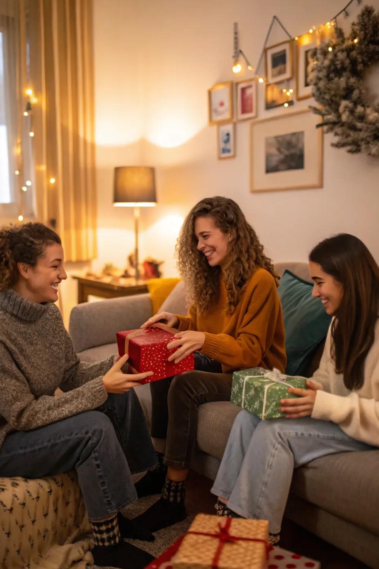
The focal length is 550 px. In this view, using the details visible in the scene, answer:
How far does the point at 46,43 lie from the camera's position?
3.84 metres

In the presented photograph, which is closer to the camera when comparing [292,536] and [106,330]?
[292,536]

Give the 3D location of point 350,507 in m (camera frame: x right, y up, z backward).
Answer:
(0.44, -0.60, -1.47)

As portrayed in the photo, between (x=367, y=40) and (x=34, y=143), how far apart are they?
235 centimetres

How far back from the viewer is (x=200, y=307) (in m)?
2.27

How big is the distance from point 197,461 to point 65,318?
2.45 meters

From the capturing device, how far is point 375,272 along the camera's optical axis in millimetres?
1614

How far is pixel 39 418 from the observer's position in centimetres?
162

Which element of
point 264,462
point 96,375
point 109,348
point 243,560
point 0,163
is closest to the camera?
point 243,560

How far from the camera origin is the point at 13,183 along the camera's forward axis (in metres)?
3.85

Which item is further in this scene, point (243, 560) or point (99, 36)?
point (99, 36)

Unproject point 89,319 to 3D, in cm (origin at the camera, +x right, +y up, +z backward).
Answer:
(-52, -18, -286)

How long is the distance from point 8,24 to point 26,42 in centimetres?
15

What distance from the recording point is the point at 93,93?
13.6ft

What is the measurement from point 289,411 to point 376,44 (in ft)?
5.78

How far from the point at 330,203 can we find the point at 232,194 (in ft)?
2.71

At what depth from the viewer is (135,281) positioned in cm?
382

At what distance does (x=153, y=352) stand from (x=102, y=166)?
9.30 ft

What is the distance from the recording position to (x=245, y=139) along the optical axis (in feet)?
11.2

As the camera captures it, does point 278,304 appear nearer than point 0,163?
Yes

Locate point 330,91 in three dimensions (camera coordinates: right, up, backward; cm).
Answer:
(64, 87, -251)

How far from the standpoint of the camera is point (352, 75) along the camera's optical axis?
2535mm

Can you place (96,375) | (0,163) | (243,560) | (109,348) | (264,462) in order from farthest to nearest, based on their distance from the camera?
(0,163) → (109,348) → (96,375) → (264,462) → (243,560)
